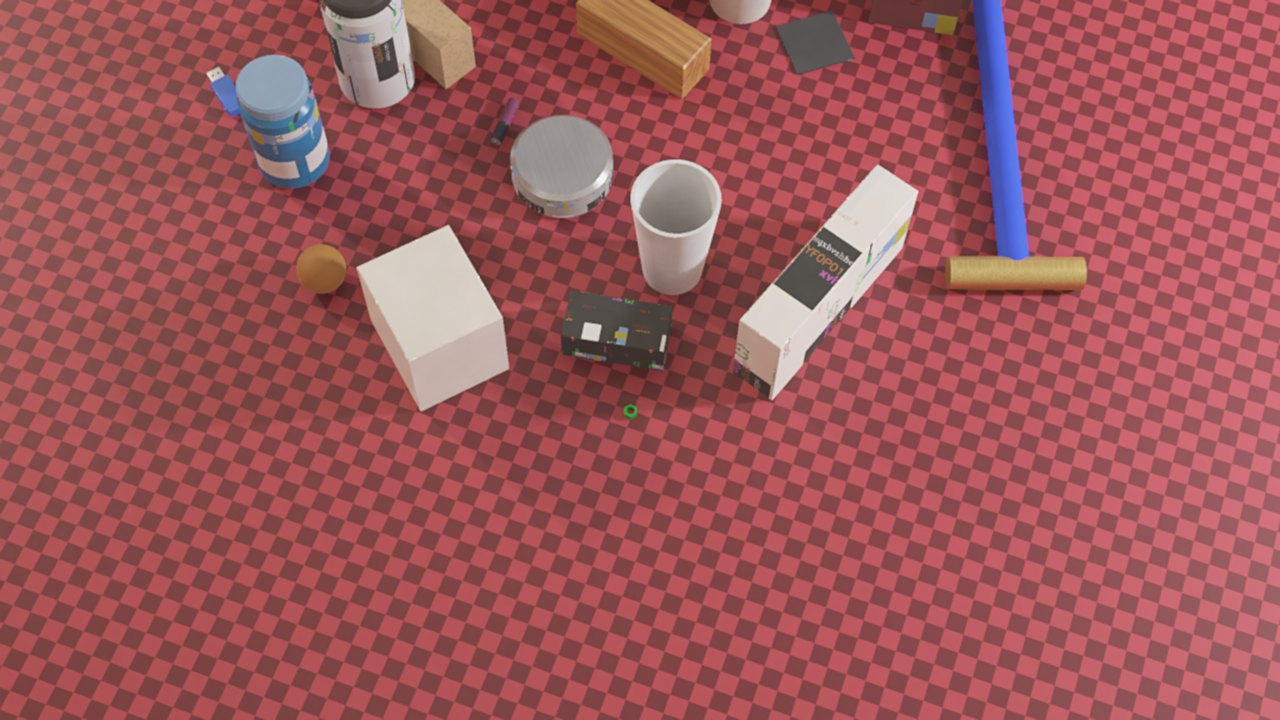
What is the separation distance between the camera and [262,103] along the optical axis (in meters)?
1.398

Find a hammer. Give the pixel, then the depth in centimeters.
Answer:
(1006, 184), 147.7 centimeters

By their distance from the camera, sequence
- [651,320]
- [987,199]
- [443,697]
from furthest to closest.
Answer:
[987,199], [651,320], [443,697]

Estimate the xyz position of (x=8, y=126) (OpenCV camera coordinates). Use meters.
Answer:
(-0.541, -0.200, 1.523)

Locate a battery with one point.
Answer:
(505, 121)

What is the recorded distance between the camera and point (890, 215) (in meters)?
1.385

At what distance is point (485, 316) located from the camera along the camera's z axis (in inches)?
52.93

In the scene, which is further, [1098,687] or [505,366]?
[505,366]

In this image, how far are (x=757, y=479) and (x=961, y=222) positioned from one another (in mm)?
293

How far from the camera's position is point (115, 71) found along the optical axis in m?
1.549

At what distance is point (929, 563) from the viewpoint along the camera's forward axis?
1.356 metres

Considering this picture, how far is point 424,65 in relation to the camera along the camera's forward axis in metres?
1.545

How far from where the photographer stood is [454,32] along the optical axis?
1501mm

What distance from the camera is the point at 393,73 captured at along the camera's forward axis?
4.903ft

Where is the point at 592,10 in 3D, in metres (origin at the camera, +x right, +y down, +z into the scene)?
(-0.041, -0.300, 1.525)

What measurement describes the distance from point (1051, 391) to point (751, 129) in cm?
34.1

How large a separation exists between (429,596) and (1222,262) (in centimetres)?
70.6

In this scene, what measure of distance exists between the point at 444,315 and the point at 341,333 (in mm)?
133

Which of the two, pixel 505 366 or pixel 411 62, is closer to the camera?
pixel 505 366
